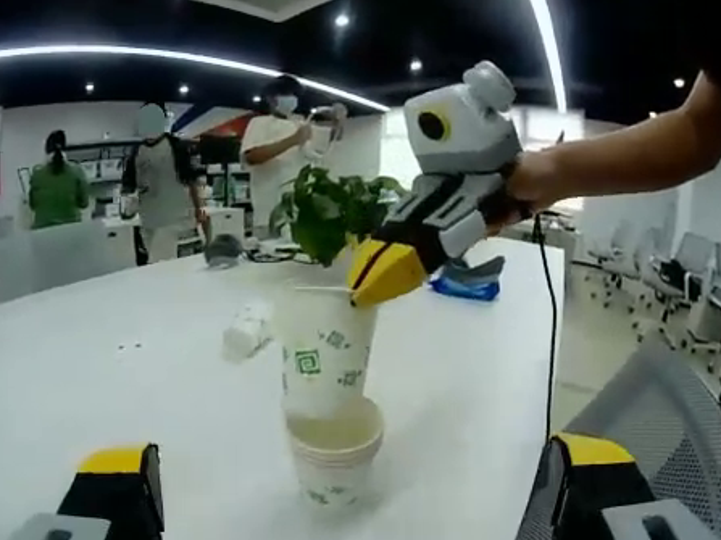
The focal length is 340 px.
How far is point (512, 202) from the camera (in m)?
0.248
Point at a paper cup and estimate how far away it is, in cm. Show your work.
Position in the image: (325, 336)
Edges: (282, 351), (368, 356)
Size in pixels = √((368 - 282)² + (356 - 351)²) = 86 px
True size ≈ 5.6 cm
Distance from the camera = focal length × true size / size in pixels = 340 × 5.6 / 86 = 22.1 cm
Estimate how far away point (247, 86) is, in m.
4.993
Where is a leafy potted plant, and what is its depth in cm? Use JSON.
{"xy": [333, 213], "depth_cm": 79.3}
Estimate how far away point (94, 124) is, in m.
3.631
